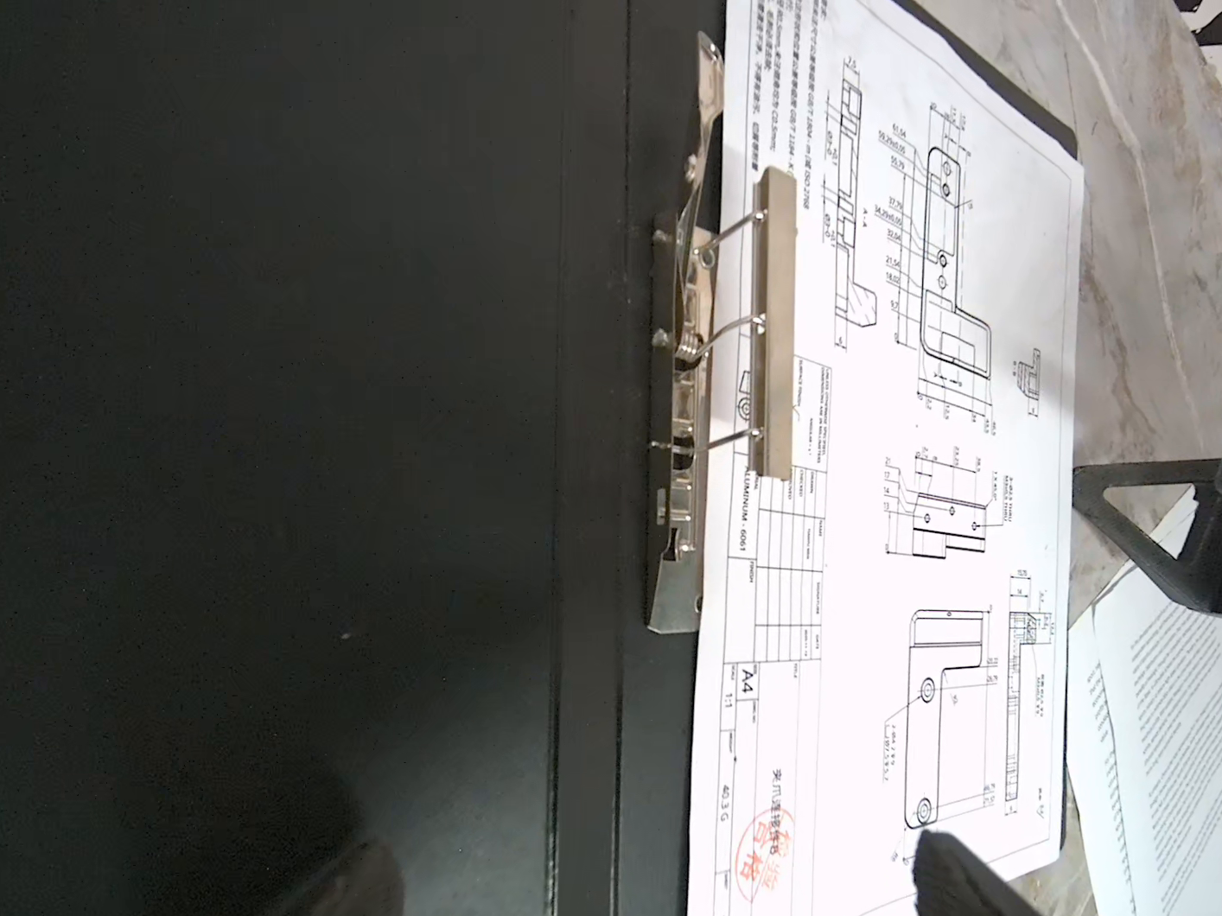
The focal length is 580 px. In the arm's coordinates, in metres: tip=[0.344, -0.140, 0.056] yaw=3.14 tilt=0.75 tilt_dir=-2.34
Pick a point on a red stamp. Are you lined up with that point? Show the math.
Red stamp: pixel (765, 843)
Going straight down, the gripper lands at: (560, 808)
Error right in the image ≈ 0.064 m
Error up in the image ≈ -0.025 m
Image right, in the arm's axes = (cos(yaw), sin(yaw)) = (cos(3.14), sin(3.14)) = (-1.000, 0.002)
Image up, in the arm's axes = (-sin(yaw), cos(yaw)) = (-0.002, -1.000)
Move = error right * image right + error up * image up = 0.064 * (-1.000, 0.002) + (-0.025) * (-0.002, -1.000) = (-0.064, 0.025) m
Goal = tip + move = (0.344, -0.140) + (-0.064, 0.025) = (0.280, -0.115) m
Length of the move = sqrt((-0.064)^2 + 0.025^2) = 0.069 m
Lined up (within 0.02 m)? 0.069 >= 0.02, so no
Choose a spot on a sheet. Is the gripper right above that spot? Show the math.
Sheet: pixel (886, 569)
Going straight down, the gripper lands at: (560, 808)
Error right in the image ≈ 0.119 m
Error up in the image ≈ 0.046 m
Image right, in the arm's axes = (cos(yaw), sin(yaw)) = (cos(3.14), sin(3.14)) = (-1.000, 0.002)
Image up, in the arm's axes = (-sin(yaw), cos(yaw)) = (-0.002, -1.000)
Move = error right * image right + error up * image up = 0.119 * (-1.000, 0.002) + 0.046 * (-0.002, -1.000) = (-0.119, -0.046) m
Goal = tip + move = (0.344, -0.140) + (-0.119, -0.046) = (0.225, -0.186) m
Length of the move = sqrt((-0.119)^2 + (-0.046)^2) = 0.128 m
Lined up (within 0.02 m)? 0.128 >= 0.02, so no
